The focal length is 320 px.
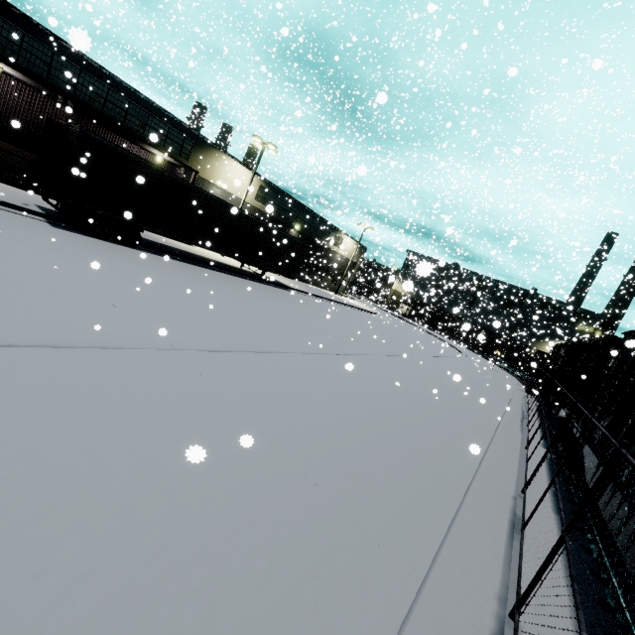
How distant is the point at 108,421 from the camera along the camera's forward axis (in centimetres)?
349

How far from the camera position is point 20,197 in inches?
535

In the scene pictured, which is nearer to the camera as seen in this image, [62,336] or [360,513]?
[360,513]

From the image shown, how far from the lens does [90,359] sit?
4.48 metres

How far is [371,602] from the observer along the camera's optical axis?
2.77m

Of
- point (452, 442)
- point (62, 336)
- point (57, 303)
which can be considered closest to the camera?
point (62, 336)

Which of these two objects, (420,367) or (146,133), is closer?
(420,367)

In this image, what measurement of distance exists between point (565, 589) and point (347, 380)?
5.38m

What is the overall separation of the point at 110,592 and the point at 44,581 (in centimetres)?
40

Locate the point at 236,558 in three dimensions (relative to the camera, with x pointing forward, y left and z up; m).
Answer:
(2.65, 0.67, -2.01)

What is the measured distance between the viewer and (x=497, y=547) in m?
4.84

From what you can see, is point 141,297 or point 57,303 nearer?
point 57,303

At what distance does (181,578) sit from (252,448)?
1794mm

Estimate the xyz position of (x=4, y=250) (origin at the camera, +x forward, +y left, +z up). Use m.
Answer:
(7.80, 7.69, 1.65)

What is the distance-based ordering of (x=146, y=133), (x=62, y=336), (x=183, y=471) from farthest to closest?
(x=146, y=133)
(x=62, y=336)
(x=183, y=471)

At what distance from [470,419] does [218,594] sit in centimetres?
969

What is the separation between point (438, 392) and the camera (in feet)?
38.8

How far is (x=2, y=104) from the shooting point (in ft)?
57.5

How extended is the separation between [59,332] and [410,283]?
224 inches

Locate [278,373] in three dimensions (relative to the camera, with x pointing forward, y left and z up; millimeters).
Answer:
(6953, 858, -1228)

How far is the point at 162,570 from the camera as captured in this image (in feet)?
7.63

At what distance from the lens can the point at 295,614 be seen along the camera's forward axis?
2.42 m

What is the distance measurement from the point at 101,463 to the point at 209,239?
1629 centimetres
